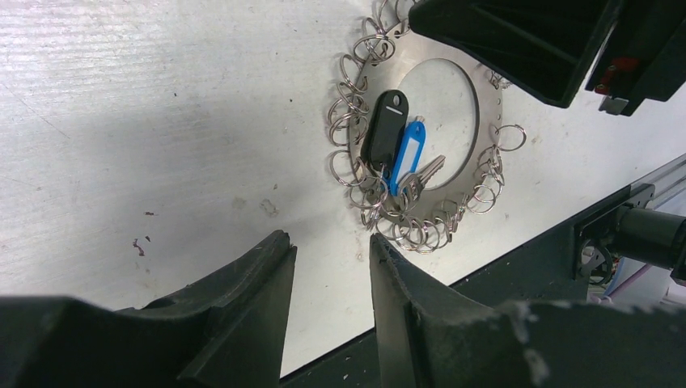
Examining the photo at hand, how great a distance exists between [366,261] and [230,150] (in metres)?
0.114

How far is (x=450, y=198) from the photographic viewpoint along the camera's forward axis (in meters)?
0.261

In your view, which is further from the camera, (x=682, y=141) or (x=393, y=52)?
(x=682, y=141)

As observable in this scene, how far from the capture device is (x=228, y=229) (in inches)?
6.91

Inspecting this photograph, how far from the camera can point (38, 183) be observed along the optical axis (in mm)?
132

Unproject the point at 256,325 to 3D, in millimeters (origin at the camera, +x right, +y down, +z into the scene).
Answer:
(-22, 33, 90)

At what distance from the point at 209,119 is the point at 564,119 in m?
0.315

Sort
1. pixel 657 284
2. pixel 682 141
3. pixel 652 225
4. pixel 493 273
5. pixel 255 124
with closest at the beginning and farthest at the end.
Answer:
pixel 255 124 < pixel 493 273 < pixel 652 225 < pixel 682 141 < pixel 657 284

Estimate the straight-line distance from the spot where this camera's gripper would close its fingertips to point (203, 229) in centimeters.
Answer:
6.5

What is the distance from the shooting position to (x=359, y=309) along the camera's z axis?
0.776ft

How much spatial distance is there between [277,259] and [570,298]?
1.421 ft

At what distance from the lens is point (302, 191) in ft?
0.635

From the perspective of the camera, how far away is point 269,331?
10.5 centimetres

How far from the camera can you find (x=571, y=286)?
0.411 metres

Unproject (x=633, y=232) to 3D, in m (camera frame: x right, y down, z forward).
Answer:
(0.335, 0.039, 0.396)

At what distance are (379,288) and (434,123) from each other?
162 mm

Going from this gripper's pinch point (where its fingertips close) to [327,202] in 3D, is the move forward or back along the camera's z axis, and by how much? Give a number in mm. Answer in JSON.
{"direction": "forward", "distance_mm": 54}

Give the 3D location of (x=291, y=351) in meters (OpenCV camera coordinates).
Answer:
(-0.030, 0.094, 0.214)

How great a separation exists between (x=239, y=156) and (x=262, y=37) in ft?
0.187

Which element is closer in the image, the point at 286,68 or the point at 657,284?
the point at 286,68

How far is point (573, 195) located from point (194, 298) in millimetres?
402

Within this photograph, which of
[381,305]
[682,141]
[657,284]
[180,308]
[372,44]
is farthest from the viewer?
[657,284]

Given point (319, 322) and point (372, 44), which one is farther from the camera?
point (319, 322)

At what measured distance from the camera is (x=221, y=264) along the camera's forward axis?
178mm

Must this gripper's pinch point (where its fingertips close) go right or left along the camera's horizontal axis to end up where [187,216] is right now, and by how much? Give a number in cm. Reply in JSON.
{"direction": "left", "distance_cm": 6.7}

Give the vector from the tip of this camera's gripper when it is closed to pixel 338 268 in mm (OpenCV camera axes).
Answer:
(4, 27, 69)

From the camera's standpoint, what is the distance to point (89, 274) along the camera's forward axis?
0.483ft
